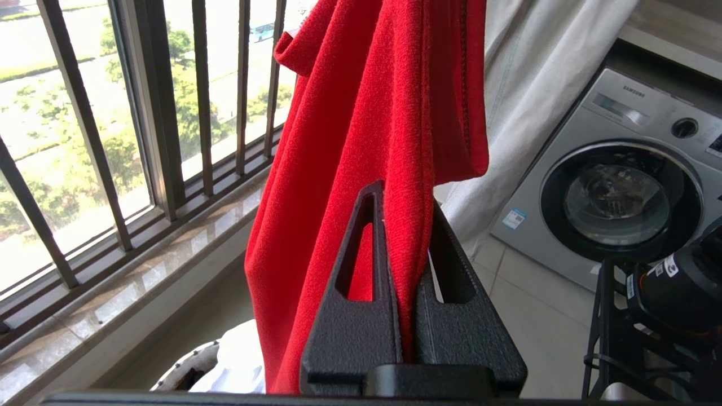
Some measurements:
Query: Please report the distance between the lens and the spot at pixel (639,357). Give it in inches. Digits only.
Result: 17.1
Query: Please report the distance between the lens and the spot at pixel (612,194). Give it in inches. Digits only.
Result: 57.9
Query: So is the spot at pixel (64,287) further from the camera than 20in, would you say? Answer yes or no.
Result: yes
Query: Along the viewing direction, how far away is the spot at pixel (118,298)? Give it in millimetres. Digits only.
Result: 888
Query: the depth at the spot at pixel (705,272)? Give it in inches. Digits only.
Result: 16.7
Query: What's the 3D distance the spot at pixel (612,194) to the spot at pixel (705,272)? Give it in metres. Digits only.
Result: 1.226
